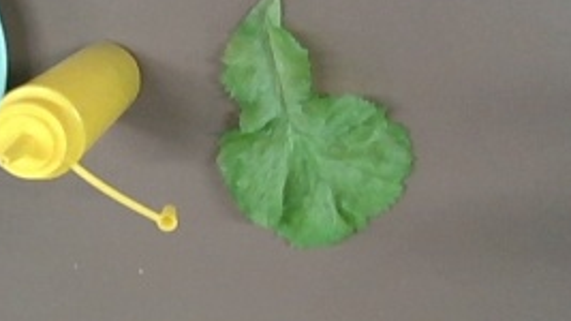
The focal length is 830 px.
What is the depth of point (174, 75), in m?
0.536
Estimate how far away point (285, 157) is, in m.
0.533
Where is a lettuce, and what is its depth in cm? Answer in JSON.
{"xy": [306, 142], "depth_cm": 53.3}
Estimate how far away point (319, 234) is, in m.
0.552
